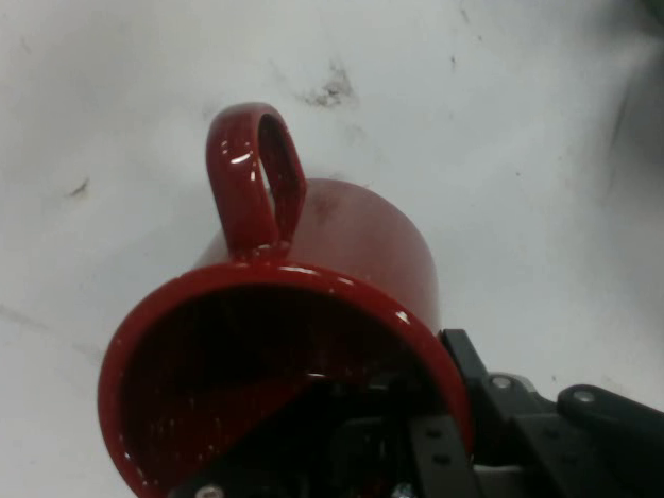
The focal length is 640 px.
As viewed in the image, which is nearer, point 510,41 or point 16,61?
point 510,41

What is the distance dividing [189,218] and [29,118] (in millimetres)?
79

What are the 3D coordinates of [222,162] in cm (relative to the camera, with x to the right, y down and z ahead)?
(-2.3, -1.8, 13.2)

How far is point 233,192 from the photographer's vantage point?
133mm

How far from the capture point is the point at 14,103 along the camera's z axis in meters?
0.270

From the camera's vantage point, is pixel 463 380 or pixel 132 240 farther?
pixel 132 240

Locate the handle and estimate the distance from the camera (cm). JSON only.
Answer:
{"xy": [255, 179], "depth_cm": 13.3}

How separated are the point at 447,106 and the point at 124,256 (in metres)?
0.147

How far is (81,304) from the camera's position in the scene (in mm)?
283

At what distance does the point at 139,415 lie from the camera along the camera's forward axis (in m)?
0.161

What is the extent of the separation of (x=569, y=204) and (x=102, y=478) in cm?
23.8

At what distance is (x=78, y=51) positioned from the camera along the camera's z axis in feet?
0.855

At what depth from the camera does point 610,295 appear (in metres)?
0.241

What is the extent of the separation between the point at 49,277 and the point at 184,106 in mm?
98

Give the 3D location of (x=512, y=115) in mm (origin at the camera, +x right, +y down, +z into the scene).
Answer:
(66, -49, 235)

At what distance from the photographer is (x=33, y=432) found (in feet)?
0.990

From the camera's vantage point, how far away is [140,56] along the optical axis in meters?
0.256

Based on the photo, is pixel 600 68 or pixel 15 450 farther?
pixel 15 450
